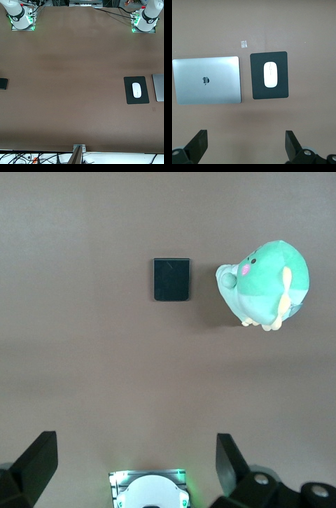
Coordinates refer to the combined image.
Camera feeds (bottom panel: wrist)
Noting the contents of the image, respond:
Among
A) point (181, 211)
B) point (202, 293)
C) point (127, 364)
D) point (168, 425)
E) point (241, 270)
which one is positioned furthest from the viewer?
point (168, 425)

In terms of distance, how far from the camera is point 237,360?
616 millimetres

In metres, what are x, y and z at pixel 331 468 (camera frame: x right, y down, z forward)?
(0.421, 0.331, 0.708)

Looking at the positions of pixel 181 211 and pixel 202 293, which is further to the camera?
pixel 202 293

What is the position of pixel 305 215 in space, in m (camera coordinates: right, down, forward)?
(0.268, -0.243, 0.537)

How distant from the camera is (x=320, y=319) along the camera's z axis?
596 mm

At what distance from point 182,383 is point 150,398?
8.4 centimetres

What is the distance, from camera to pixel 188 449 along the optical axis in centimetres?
67.9

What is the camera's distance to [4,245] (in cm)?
52.9

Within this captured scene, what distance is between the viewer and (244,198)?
1.719 feet

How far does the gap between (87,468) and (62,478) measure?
0.075 metres

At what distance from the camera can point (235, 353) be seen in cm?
61.1

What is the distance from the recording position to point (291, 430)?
0.673 m

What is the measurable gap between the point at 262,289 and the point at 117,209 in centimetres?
31.9

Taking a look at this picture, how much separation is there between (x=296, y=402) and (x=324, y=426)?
0.102m

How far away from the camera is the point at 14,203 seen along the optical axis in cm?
51.0

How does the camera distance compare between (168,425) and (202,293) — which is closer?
(202,293)
